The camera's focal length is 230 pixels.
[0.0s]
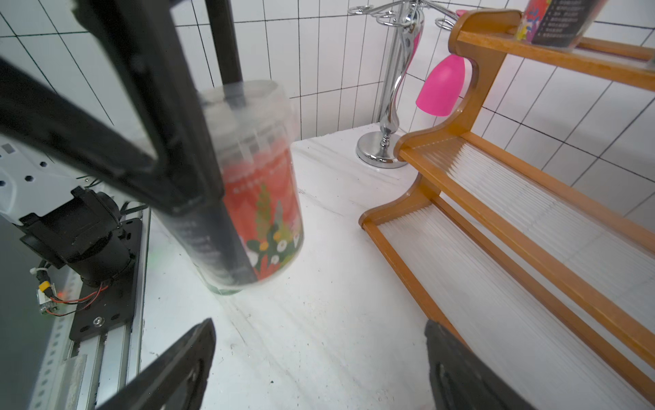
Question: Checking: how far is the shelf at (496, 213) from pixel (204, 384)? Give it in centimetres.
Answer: Just about 30.9 cm.

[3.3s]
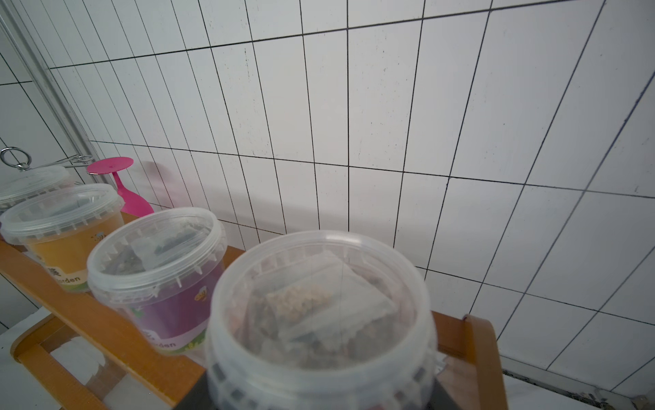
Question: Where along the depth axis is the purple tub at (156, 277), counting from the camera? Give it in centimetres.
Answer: The purple tub at (156, 277) sits about 11.2 cm away.

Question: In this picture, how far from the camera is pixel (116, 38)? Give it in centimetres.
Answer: The depth is 41.2 cm.

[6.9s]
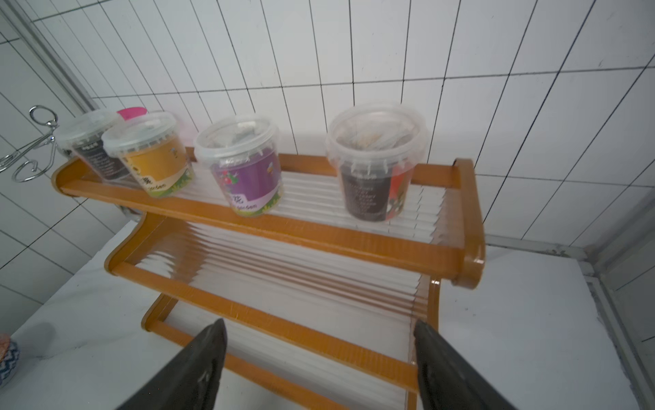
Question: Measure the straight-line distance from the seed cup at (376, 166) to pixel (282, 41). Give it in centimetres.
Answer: roughly 33.9 cm

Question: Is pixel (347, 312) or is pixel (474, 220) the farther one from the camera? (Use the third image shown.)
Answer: Farther: pixel (347, 312)

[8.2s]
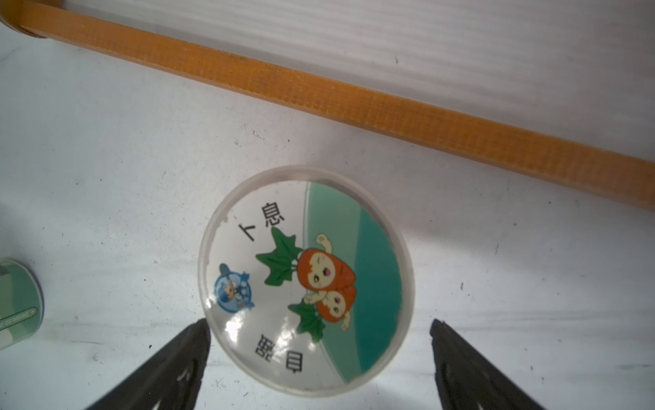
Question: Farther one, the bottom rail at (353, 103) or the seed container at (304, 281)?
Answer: The farther one is the bottom rail.

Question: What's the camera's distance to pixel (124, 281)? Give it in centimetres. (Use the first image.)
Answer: 34.9 cm.

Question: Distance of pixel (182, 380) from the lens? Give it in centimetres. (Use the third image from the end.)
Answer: Maybe 13.1 cm.

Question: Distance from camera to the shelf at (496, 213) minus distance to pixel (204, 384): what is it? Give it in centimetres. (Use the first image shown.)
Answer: The gap is 17.5 cm.

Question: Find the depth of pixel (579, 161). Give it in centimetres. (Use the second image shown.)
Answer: About 23.6 cm from the camera.

